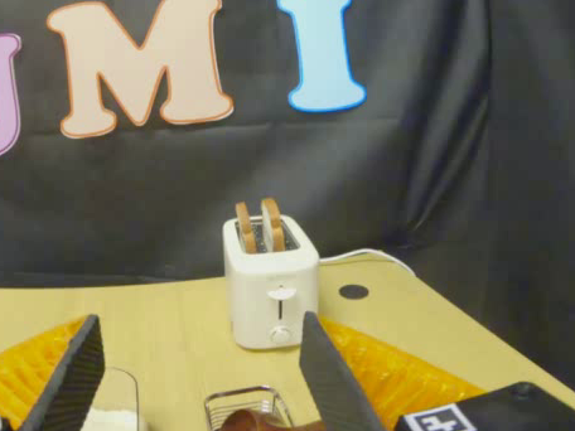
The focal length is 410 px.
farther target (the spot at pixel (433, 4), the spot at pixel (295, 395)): The spot at pixel (433, 4).
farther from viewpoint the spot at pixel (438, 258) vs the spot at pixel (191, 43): The spot at pixel (438, 258).
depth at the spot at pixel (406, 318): 638 millimetres.
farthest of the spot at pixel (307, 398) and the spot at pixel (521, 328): The spot at pixel (521, 328).
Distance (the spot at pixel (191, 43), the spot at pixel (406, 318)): 707 millimetres.
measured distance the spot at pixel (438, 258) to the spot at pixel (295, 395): 606 millimetres.
